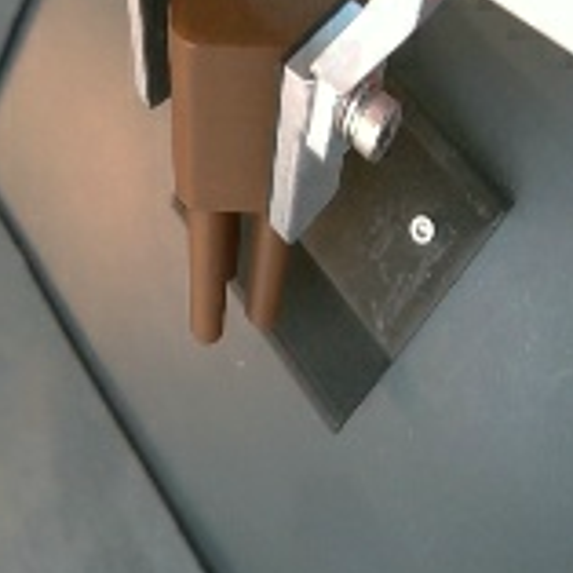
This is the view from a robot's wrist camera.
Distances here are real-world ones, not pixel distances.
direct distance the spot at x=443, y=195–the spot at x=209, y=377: 151 millimeters
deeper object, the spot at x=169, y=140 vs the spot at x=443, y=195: the spot at x=169, y=140
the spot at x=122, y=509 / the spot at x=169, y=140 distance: 169 millimeters
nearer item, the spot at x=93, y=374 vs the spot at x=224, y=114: the spot at x=224, y=114
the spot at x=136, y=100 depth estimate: 337 millimeters
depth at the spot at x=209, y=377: 335 millimeters
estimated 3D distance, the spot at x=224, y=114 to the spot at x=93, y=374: 286 millimeters
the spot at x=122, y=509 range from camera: 337 millimeters
